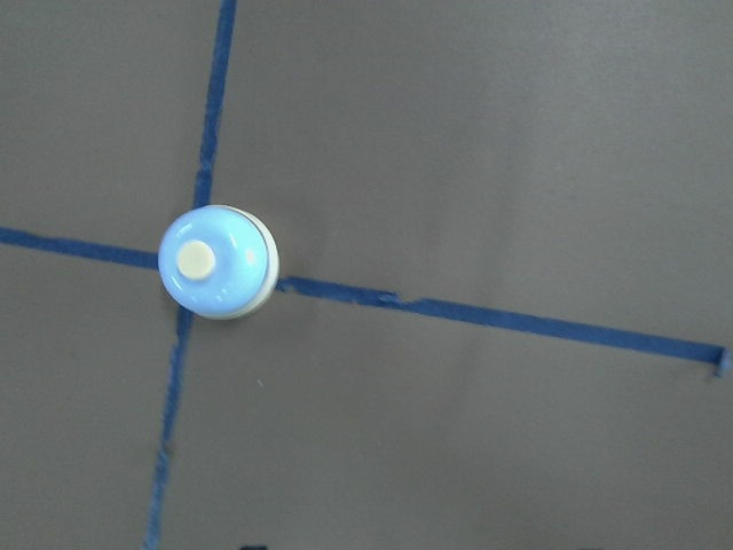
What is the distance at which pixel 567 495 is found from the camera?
29.8 centimetres

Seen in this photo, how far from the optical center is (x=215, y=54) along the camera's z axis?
1.041 ft

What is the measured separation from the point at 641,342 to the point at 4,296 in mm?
383

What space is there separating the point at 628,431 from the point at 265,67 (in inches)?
11.63

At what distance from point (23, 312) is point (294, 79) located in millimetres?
221

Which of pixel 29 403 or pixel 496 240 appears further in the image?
pixel 29 403

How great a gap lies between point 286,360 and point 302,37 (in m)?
0.191

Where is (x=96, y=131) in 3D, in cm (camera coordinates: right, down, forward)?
(-16.7, -8.7, 32.5)

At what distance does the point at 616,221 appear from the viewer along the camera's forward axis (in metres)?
0.296

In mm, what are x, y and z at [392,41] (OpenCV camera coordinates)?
(14, -134, 307)

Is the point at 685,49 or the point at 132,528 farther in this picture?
the point at 132,528

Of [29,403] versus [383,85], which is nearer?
[383,85]

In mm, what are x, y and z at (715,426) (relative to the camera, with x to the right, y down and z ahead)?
(191, 85, 291)

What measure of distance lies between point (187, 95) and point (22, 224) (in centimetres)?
13.2

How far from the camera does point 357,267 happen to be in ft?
1.011

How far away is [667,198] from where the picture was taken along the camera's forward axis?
0.963 ft

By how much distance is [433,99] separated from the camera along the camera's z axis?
0.999ft

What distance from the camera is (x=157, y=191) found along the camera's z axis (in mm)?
320

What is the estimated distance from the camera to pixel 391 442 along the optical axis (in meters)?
0.306

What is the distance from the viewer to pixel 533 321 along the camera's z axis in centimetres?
30.0
